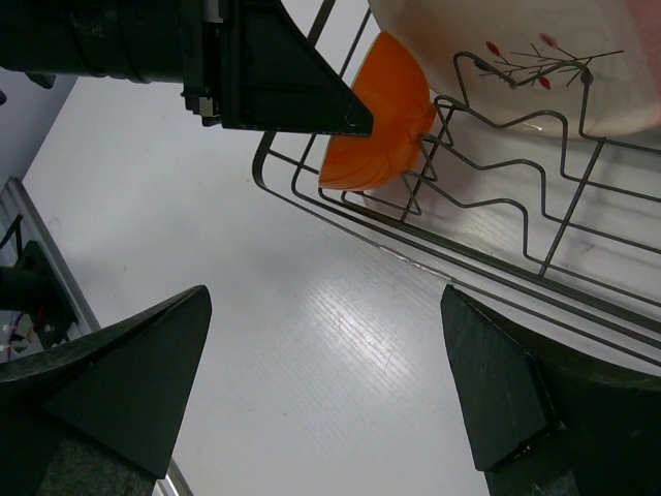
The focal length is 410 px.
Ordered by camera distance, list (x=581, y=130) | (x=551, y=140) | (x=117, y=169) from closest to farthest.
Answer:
(x=581, y=130), (x=551, y=140), (x=117, y=169)

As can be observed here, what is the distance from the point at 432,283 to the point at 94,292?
18.84 inches

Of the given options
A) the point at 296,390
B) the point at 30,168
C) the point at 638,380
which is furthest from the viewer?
the point at 30,168

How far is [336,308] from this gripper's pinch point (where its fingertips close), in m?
0.221

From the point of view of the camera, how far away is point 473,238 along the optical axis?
0.316m

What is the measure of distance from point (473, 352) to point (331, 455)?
0.903ft

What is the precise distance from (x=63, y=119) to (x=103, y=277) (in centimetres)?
35.2

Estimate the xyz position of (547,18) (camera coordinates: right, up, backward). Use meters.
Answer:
(0.114, 0.124, -0.218)

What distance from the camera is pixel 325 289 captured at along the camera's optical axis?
0.376m

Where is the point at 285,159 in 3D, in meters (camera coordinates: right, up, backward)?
(-0.056, 0.091, -0.427)

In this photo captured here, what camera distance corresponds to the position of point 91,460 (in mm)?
80

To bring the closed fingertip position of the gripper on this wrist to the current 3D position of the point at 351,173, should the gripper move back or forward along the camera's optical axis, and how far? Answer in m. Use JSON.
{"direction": "forward", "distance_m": 0.117}

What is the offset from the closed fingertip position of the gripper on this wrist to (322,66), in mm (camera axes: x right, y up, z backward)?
(-4, 118, -75)

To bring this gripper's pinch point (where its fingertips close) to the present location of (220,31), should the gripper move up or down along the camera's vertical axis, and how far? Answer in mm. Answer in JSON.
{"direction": "up", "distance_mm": 126}

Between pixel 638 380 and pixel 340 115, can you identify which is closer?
pixel 638 380

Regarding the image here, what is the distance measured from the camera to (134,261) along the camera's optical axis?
0.528m

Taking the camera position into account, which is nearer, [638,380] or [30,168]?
[638,380]

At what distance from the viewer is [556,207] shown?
0.954 feet

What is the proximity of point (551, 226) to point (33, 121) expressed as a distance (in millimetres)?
867

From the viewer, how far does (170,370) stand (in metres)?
0.116

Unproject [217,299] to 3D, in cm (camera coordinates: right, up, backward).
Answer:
(-13.2, -5.8, -44.2)

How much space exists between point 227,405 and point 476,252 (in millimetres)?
283

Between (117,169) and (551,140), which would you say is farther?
(117,169)

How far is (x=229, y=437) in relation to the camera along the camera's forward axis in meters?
0.397

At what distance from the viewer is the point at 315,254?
0.389m

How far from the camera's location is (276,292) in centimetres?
40.4
